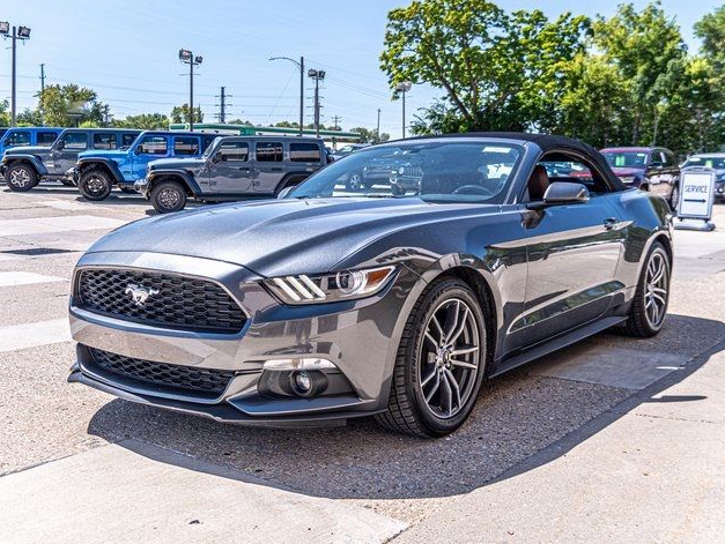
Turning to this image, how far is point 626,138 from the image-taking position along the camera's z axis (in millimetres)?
43387

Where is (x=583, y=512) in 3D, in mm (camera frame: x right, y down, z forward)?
(843, 918, 2914)

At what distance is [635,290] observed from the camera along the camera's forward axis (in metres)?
5.61

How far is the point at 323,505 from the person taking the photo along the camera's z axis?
2.96 metres

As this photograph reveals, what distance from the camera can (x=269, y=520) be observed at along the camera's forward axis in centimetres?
282

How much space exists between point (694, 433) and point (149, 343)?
266 cm

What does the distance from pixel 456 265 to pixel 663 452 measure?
4.23 feet

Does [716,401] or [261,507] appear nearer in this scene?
[261,507]

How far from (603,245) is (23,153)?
2220cm

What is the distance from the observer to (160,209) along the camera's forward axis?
18176 mm

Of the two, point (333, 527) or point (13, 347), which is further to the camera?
point (13, 347)

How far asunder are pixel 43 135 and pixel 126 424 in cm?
2337

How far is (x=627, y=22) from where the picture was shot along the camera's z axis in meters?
48.2

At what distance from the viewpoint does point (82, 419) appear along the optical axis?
12.8 feet

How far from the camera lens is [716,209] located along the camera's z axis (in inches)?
907

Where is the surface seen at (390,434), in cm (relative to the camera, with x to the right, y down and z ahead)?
(14, 80, 373)

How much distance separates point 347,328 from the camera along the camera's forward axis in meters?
3.17

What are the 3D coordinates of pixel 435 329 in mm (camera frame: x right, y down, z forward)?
(346, 274, 3627)

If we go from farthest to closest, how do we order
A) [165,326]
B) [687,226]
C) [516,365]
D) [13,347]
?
[687,226] → [13,347] → [516,365] → [165,326]

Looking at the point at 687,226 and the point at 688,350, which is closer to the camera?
the point at 688,350

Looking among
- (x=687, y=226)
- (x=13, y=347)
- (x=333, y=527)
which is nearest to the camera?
(x=333, y=527)

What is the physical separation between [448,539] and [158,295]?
1608 mm

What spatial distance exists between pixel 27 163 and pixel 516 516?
23834 mm
